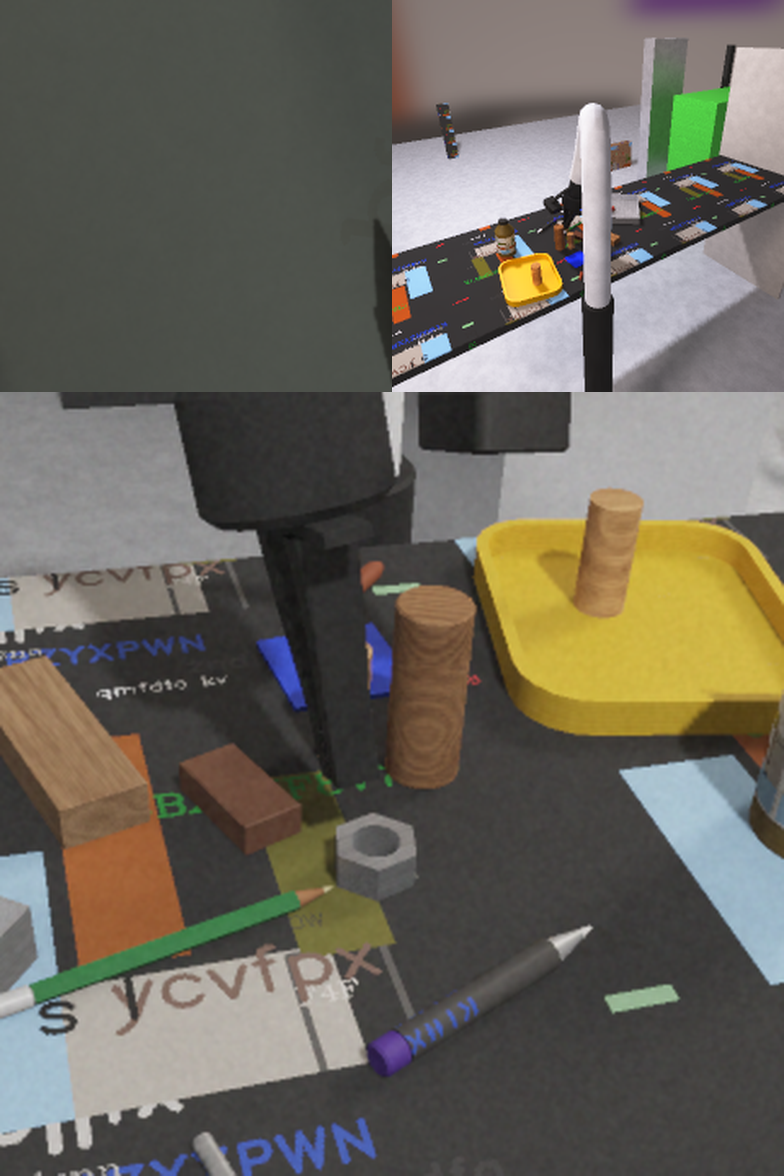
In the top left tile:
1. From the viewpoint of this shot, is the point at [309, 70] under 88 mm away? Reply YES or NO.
NO
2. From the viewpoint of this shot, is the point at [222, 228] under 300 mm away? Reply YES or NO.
YES
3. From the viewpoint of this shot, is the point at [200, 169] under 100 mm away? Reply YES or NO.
NO
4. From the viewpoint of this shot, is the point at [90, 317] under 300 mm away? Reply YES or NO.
YES
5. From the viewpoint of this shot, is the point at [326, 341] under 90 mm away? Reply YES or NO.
NO
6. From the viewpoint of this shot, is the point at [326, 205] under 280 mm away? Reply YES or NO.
YES
